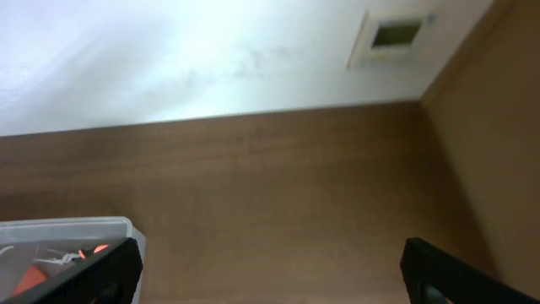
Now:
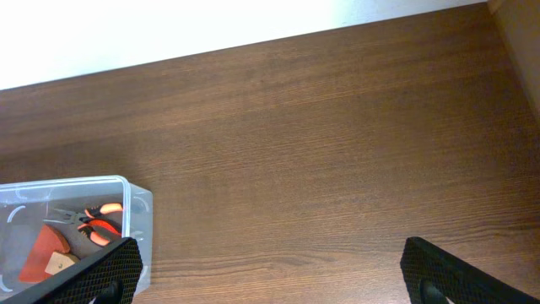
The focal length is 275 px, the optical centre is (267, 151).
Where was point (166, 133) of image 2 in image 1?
[163, 184]
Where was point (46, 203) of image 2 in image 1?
[37, 244]
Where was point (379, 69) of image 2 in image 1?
[342, 143]
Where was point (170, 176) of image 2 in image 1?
[163, 223]
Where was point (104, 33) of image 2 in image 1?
[123, 98]
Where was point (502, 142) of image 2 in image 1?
[435, 205]
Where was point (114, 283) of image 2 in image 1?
on the gripper
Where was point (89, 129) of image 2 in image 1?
[90, 176]
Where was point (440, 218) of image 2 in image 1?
[392, 266]
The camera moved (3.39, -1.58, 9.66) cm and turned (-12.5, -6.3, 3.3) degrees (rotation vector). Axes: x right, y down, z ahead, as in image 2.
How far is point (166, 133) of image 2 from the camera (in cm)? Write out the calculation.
In image 1: (163, 184)
Lens distortion: small
Without the rotation = (163, 184) rotated by (12.5, 6.3, -3.3) degrees = (197, 129)
Shift in x = 197 - 166 = 31 px
Pixels from centre = 197 - 267 = -70 px
Depth = (focal length * move right - pixels from centre * move ahead) / shift = (275 * 3.39 - (-70) * 9.66) / 31 = (932.25 - (-676.2)) / 31 = 1608.45 / 31 = 51.9 cm
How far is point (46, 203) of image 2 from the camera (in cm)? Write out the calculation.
In image 1: (37, 244)
Lens distortion: small
Without the rotation = (37, 244) rotated by (12.5, 6.3, -3.3) degrees = (97, 187)
Shift in x = 97 - 46 = 51 px
Pixels from centre = 97 - 267 = -170 px
Depth = (focal length * move right - pixels from centre * move ahead) / shift = (275 * 3.39 - (-170) * 9.66) / 51 = (932.25 - (-1642.2)) / 51 = 2574.45 / 51 = 50.5 cm
